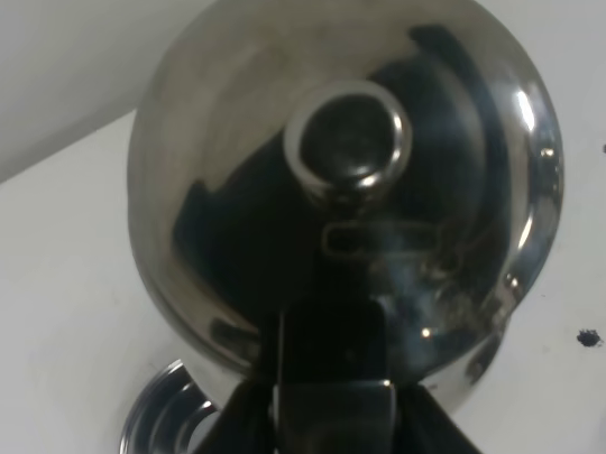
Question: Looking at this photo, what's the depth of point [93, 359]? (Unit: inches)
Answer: About 15.2 inches from the camera.

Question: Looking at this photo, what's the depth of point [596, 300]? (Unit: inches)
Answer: About 13.6 inches from the camera.

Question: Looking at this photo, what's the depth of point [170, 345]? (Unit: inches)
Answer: About 14.9 inches from the camera.

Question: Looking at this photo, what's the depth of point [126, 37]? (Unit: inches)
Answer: About 18.9 inches from the camera.

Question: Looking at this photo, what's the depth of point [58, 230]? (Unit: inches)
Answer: About 16.9 inches from the camera.

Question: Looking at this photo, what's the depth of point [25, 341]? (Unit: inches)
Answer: About 15.7 inches from the camera.

